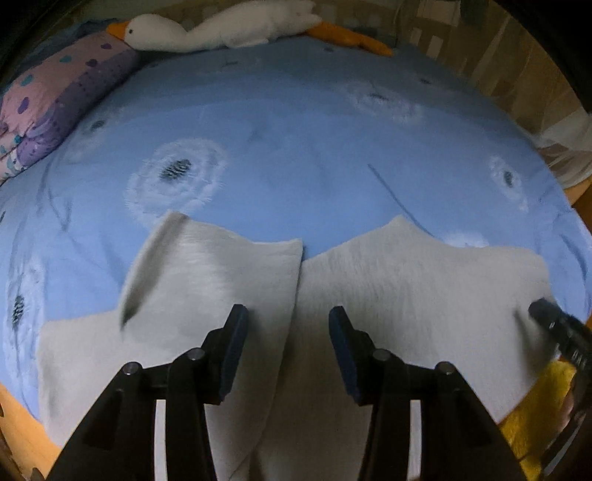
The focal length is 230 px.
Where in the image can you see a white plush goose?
(221,29)

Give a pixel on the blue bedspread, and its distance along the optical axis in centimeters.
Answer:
[296,129], 26.2 centimeters

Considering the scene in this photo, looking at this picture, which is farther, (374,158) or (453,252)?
(374,158)

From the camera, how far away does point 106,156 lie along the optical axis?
0.242 m

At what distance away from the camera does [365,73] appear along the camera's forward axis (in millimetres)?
404

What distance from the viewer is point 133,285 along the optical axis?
0.142m

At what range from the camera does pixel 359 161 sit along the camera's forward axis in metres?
0.241

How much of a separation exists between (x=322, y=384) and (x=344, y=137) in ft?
0.897

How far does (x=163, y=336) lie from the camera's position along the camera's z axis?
0.131 meters

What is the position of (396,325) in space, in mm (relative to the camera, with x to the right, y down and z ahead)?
(85, 56, 154)

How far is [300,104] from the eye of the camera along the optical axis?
293mm

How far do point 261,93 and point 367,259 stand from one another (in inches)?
12.75

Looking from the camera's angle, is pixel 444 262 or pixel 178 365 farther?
pixel 444 262

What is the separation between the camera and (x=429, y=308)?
16.0 centimetres

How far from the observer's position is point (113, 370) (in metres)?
0.123

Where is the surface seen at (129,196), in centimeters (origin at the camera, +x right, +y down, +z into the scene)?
(-18.1, -6.4, 20.9)

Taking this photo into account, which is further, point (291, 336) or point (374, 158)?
point (374, 158)

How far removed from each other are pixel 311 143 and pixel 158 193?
187mm

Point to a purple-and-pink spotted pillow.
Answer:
(55,99)

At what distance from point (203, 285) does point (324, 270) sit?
0.091 meters
